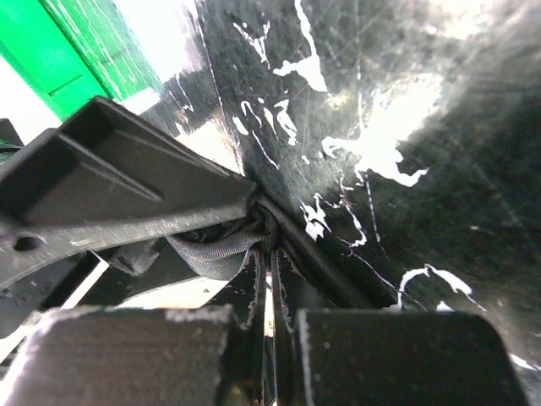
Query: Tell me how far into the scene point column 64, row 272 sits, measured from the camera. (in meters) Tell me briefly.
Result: Along the camera's viewing axis, point column 64, row 272 is 0.164 m out.
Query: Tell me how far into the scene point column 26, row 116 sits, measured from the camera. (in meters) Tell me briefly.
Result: Along the camera's viewing axis, point column 26, row 116 is 0.669 m out.
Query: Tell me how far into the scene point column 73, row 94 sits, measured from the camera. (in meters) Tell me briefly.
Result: Along the camera's viewing axis, point column 73, row 94 is 0.370 m out.
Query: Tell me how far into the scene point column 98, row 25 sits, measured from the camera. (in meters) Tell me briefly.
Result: Along the camera's viewing axis, point column 98, row 25 is 0.178 m out.
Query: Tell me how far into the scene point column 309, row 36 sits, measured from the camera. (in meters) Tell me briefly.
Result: Along the camera's viewing axis, point column 309, row 36 is 0.052 m out.
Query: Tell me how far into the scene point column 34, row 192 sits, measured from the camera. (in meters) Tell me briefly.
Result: Along the camera's viewing axis, point column 34, row 192 is 0.120 m out.
